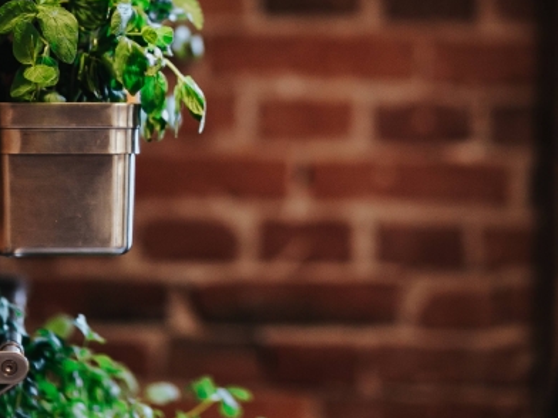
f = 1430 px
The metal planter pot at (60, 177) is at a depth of 940 mm.
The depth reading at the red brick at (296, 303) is 1542 mm.
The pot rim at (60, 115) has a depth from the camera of 934 mm.
